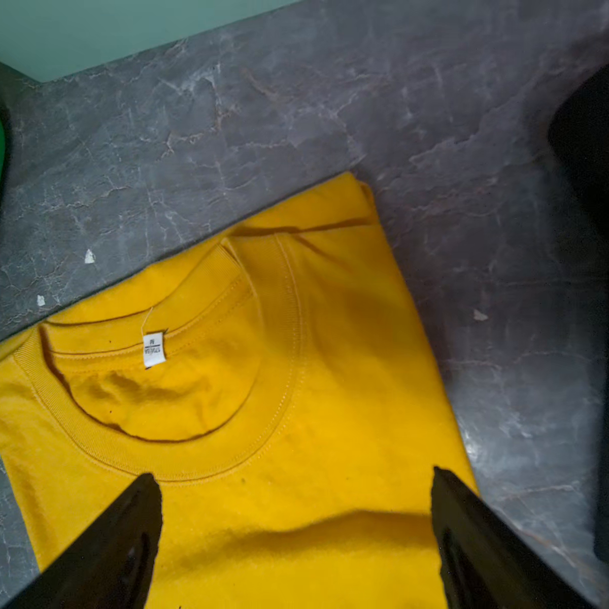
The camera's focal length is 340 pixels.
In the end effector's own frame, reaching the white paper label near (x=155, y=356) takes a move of 76 millimetres left, 23 millimetres down and 92 millimetres forward.
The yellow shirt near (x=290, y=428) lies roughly 79 millimetres from the fingertips.
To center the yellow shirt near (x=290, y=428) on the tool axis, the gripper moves 1 millimetre left and 44 millimetres down.
